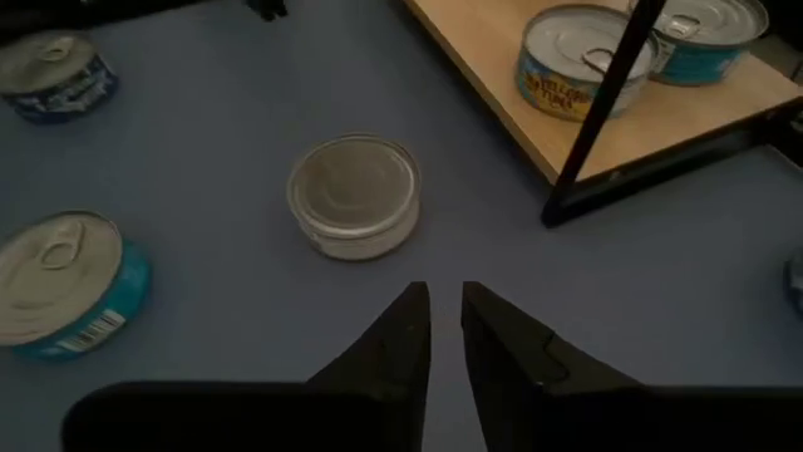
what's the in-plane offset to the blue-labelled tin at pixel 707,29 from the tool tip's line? Move 7.5 in right and 3.3 in up.
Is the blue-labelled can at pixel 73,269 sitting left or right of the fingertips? I'd say left.
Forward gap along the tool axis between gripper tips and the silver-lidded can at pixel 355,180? About 6.3 in.
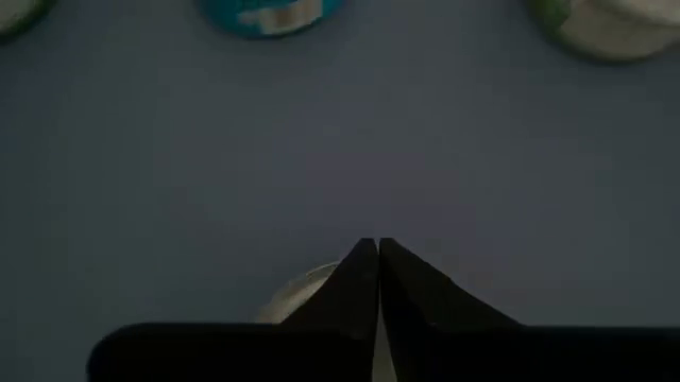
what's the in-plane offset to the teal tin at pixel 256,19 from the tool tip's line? Move 2.0 in left and 3.0 in up.
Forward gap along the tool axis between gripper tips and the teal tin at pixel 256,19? About 3.3 in.
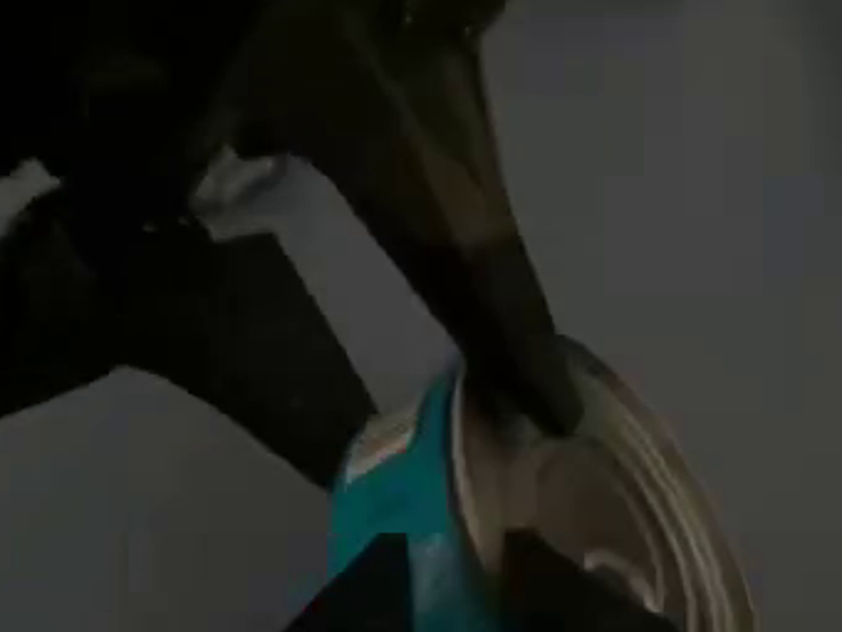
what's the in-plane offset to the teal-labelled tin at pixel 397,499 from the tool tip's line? Move 0.3 in left and 0.2 in up.
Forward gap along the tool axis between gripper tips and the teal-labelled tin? About 0.4 in.
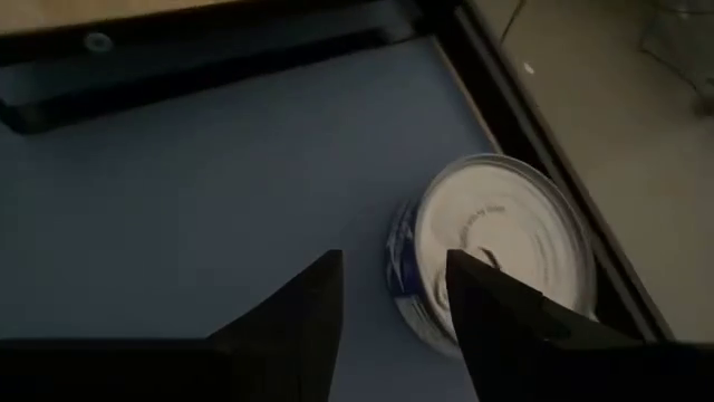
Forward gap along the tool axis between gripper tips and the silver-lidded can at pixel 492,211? About 1.9 in.
